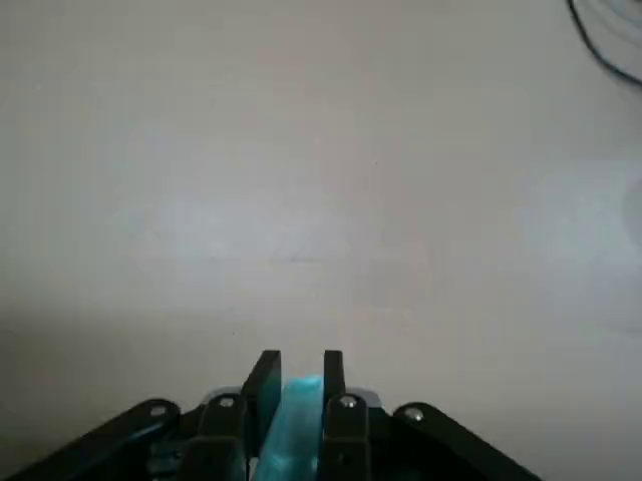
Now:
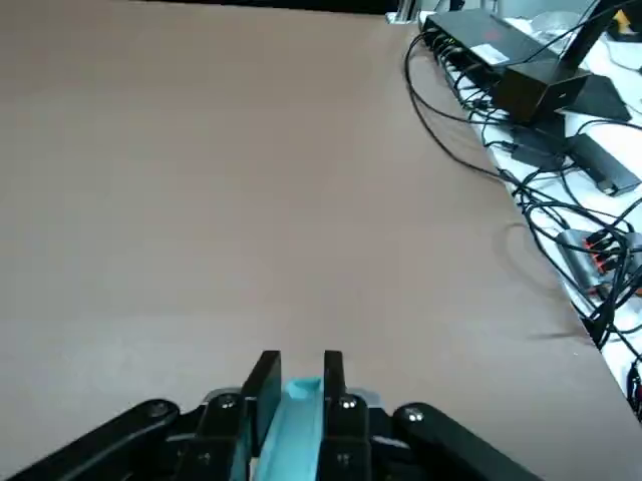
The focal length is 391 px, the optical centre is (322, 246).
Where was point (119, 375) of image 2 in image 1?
[176, 322]
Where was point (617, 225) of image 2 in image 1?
out of view
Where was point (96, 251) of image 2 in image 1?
[151, 184]
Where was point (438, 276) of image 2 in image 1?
[536, 240]
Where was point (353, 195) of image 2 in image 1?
[444, 120]
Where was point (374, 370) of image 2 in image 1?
[433, 349]
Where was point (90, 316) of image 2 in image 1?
[148, 257]
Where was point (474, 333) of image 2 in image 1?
[565, 319]
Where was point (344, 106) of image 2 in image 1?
out of view
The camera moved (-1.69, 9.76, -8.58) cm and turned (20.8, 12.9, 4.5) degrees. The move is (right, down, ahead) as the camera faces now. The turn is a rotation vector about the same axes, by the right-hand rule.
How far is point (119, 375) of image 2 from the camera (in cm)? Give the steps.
Match in image 1: (176, 322)
Lens distortion: small
Without the rotation = (176, 322) rotated by (-20.8, -12.9, -4.5) degrees = (41, 533)
Parallax in y = 533 - 375 = 158 px
Pixels from centre = 533 - 246 = 287 px
Depth = (focal length * move down - pixels from centre * move ahead) / parallax = (391 * 9.76 - 287 * (-8.58)) / 158 = (3816.16 - (-2462.46)) / 158 = 6278.62 / 158 = 39.7 cm
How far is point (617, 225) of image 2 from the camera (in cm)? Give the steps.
Match in image 1: out of view, so can't triangulate
Depth by eye: about 60.0 cm
